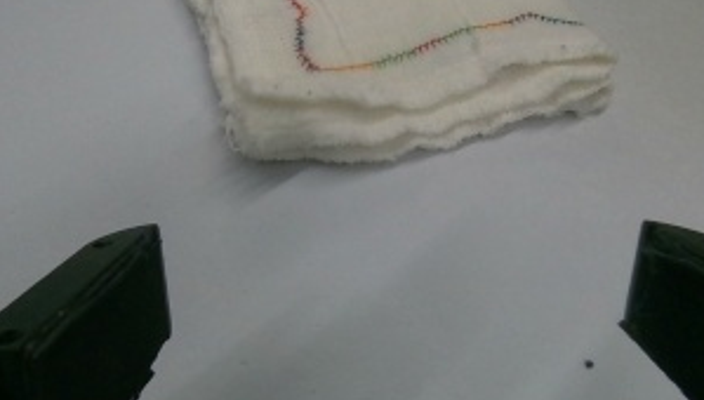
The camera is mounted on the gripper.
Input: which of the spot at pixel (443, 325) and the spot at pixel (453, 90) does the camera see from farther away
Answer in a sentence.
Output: The spot at pixel (453, 90) is the more distant one.
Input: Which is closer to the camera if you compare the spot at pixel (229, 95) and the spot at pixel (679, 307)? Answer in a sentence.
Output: It's the spot at pixel (679, 307).
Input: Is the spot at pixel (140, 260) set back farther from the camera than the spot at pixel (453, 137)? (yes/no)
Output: No
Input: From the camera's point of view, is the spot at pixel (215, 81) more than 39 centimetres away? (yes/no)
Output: No
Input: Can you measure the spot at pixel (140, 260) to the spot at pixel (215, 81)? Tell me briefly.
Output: Straight line: 11.0 centimetres.
